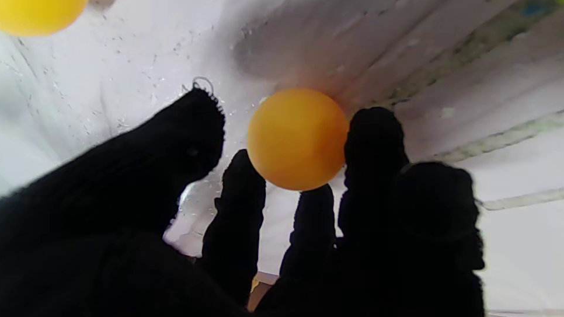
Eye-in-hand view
(1) farther from camera: the spot at pixel (x=333, y=56) or the spot at pixel (x=135, y=58)?
Solution: spot at pixel (x=135, y=58)
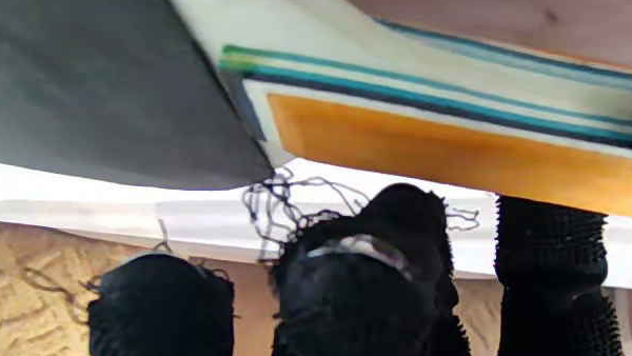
(2) farther from camera: the spot at pixel (x=259, y=327) or the spot at pixel (x=399, y=1)?
Solution: spot at pixel (x=259, y=327)
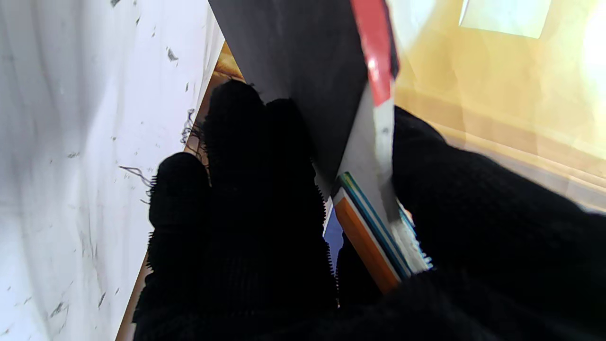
(3) farther from camera: the spot at pixel (x=515, y=116) or the spot at pixel (x=255, y=57)?
Solution: spot at pixel (x=515, y=116)
